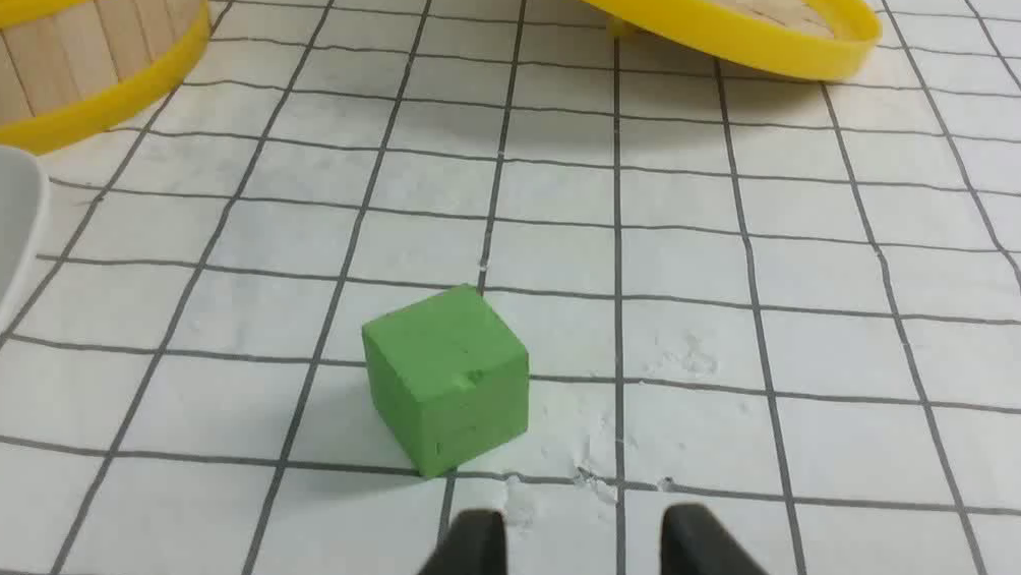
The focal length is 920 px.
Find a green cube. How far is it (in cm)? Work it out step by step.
Location: (445, 352)
Edge pixels: (414, 304), (486, 450)
Span in pixels = sqrt((486 - 414)**2 + (450 - 304)**2) = 163 px
Real span ~ 4.6 cm
Depth = focal length * real span / span in pixels = 920 * 4.6 / 163 = 26.0 cm
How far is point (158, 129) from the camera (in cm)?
38.1
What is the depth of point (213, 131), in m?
0.381
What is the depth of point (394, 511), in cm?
25.2
